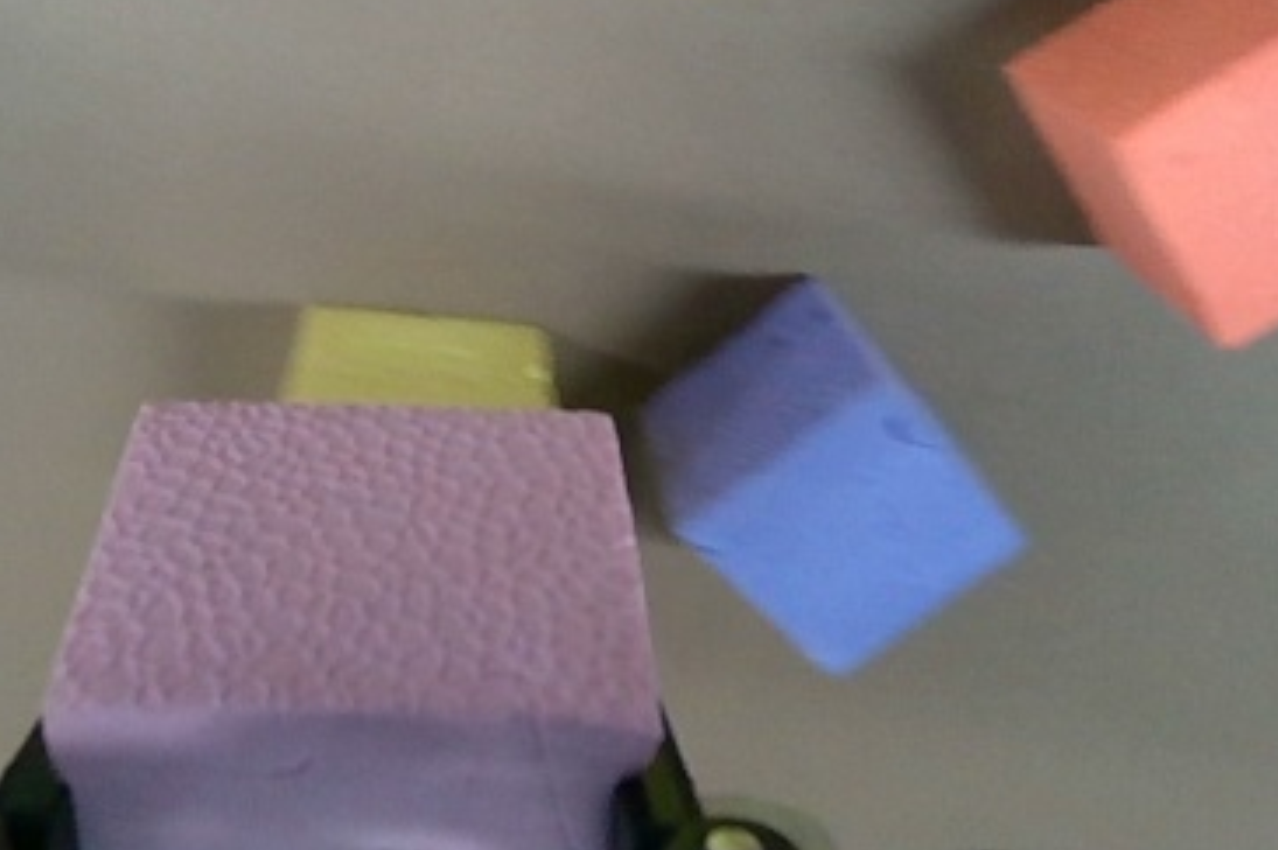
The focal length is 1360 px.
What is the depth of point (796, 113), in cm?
34.6
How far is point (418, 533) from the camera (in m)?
0.146
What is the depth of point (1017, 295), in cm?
36.7
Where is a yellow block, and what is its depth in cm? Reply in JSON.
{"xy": [362, 358], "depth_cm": 34.0}
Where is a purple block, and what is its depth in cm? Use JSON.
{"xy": [814, 480], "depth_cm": 32.1}
